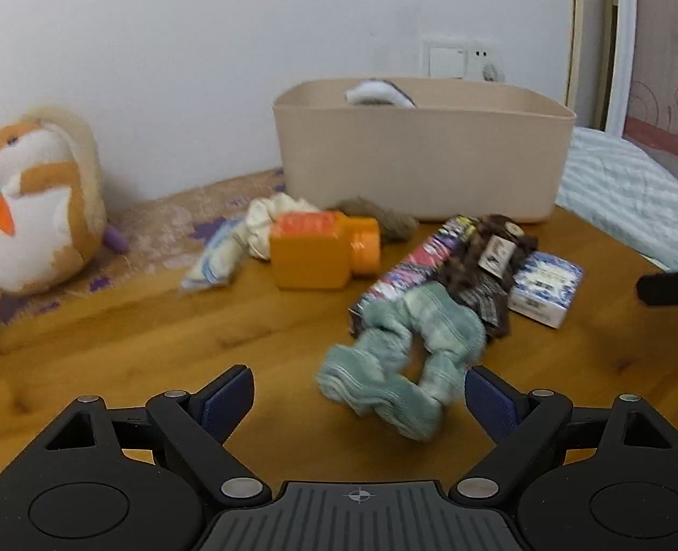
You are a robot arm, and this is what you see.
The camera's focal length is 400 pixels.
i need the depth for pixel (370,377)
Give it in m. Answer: 0.184 m.
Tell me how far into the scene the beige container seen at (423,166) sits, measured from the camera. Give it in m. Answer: 0.337 m.
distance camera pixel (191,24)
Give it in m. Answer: 0.397 m.
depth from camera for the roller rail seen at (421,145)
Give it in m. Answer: Not in this picture.
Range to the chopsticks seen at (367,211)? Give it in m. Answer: Not in view.
